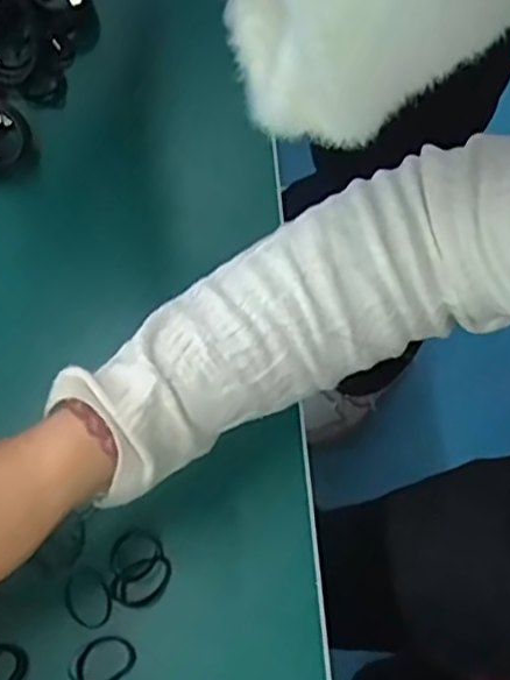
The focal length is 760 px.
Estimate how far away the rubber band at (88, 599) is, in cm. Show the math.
Endpoints: (88, 568), (88, 629)
True size ≈ 3.0 cm
Size in pixels = 629 - 568 = 61 px
Depth = focal length * true size / size in pixels = 760 * 3.0 / 61 = 37.4 cm
